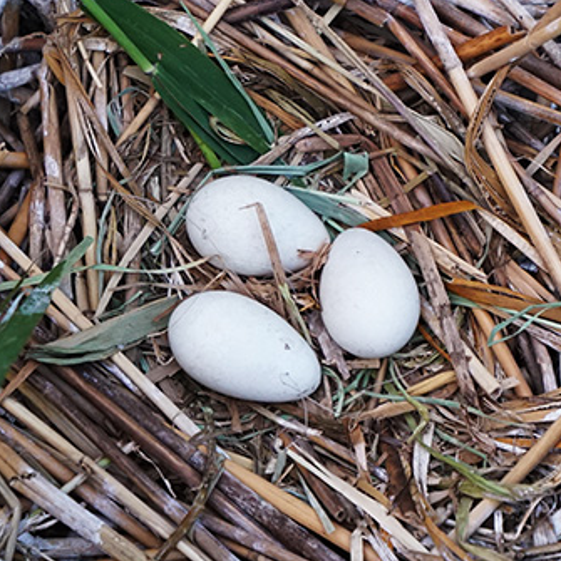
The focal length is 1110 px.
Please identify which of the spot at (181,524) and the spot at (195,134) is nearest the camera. It looks like the spot at (181,524) is nearer.
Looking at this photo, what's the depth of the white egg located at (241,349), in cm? That's 36.2 cm.
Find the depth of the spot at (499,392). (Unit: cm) 38.0 cm from the camera.
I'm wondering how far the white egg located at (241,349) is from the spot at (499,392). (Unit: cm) roughly 9.0 cm
